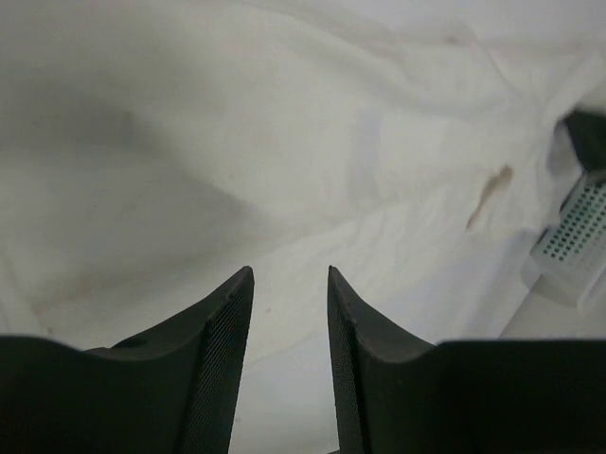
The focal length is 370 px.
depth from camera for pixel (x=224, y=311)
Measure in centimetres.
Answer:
That's 9.7 cm.
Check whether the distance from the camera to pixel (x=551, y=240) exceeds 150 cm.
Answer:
No
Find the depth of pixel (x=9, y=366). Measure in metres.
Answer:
About 0.032 m.
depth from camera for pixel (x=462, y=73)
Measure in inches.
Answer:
It's roughly 10.9 in from the lens.
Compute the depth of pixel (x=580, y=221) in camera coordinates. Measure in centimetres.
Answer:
Roughly 62.5 cm from the viewpoint.
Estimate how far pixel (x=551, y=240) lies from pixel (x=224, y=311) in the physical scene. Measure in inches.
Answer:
Somewhere around 28.3 in.
